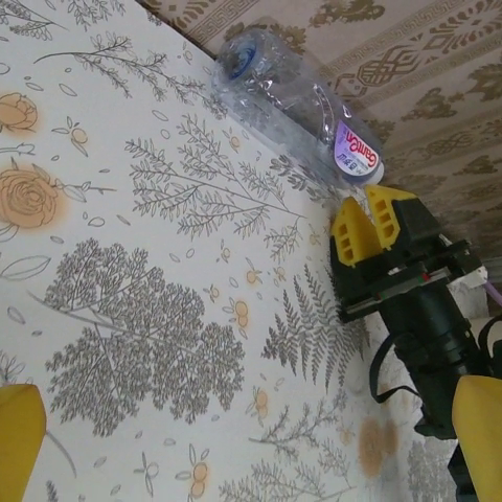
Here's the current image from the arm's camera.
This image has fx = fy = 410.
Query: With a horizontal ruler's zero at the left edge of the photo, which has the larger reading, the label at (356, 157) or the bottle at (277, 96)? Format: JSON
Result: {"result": "the label"}
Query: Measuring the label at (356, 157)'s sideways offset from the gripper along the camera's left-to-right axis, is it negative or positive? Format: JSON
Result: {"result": "positive"}
